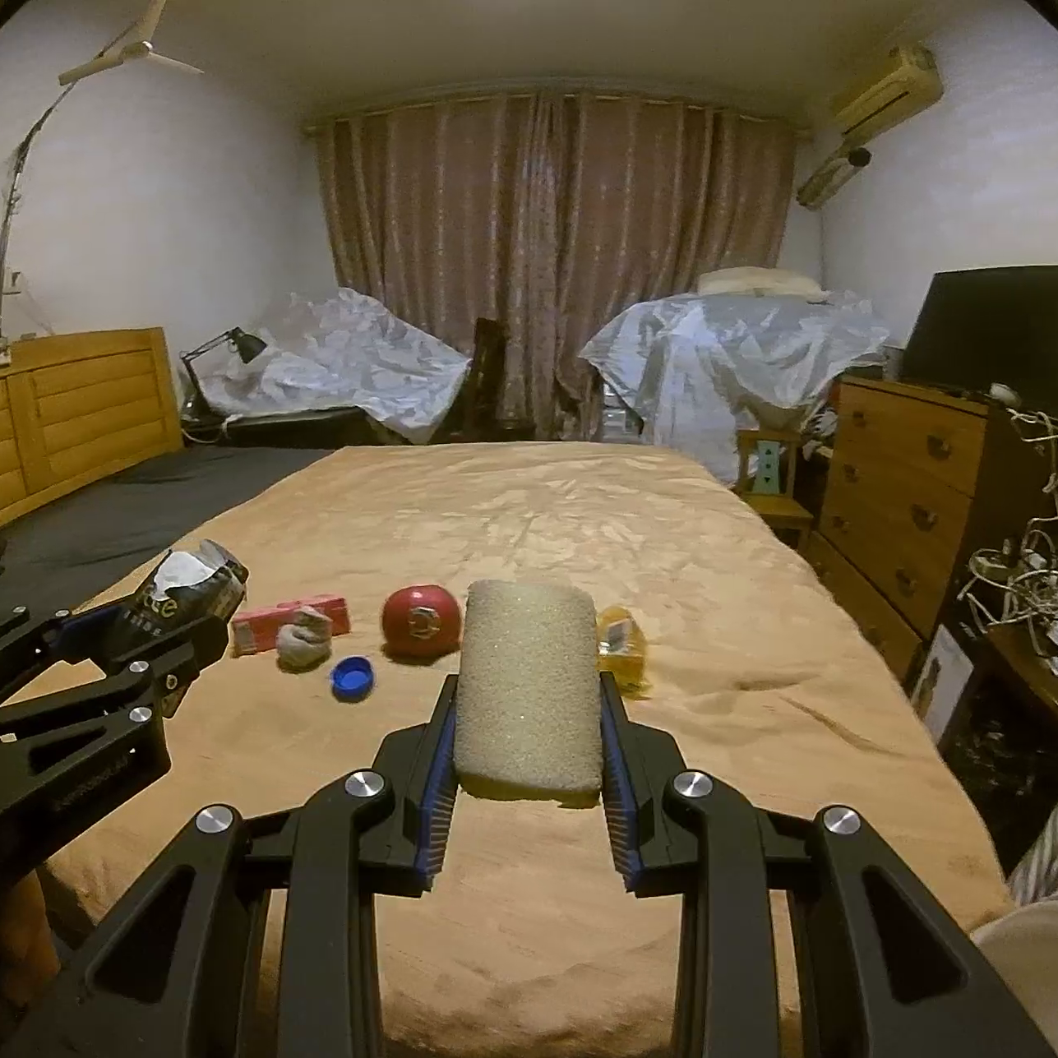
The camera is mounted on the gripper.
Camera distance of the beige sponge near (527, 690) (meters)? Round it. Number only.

0.10

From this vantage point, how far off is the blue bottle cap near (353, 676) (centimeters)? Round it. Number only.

43

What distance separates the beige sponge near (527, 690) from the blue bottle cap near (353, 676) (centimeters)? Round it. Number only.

38

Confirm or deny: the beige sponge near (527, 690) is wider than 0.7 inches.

yes

